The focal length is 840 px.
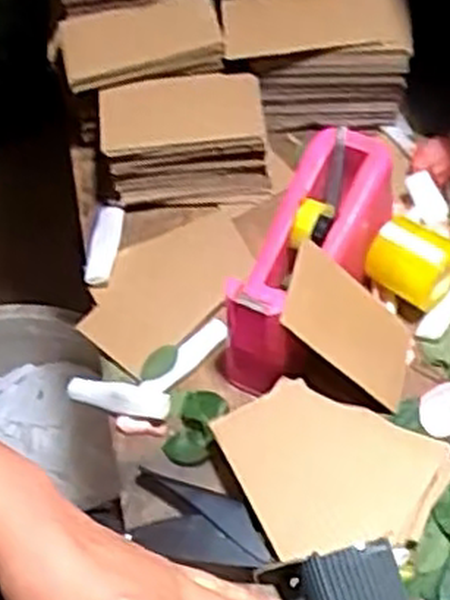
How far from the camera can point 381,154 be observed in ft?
2.220

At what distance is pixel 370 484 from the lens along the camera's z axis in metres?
0.599

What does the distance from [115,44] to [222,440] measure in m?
0.389

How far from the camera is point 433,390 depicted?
660mm

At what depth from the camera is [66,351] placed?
135.7cm

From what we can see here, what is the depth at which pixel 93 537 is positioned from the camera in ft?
1.437

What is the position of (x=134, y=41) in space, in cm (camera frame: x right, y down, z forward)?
(-8.2, -23.3, 80.1)

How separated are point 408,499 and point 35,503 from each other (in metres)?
0.277

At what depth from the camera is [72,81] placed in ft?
2.568

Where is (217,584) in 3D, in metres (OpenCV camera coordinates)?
(-0.004, 0.159, 0.458)

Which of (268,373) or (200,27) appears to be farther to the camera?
(200,27)

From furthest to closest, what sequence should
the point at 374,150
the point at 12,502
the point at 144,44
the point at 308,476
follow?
1. the point at 144,44
2. the point at 374,150
3. the point at 308,476
4. the point at 12,502

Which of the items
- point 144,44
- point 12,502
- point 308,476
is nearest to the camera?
point 12,502

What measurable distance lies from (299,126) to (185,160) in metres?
0.139

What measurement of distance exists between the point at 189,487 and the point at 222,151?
0.306 m

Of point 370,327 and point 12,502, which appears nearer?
point 12,502

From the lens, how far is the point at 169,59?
798mm

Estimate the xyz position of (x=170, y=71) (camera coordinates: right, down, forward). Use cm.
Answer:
(-4.9, -20.7, 80.0)

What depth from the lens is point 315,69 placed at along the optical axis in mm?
790

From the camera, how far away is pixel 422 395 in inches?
26.02

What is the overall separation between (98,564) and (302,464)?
0.751ft

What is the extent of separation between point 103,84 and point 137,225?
0.128 meters

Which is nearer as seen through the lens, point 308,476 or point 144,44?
point 308,476
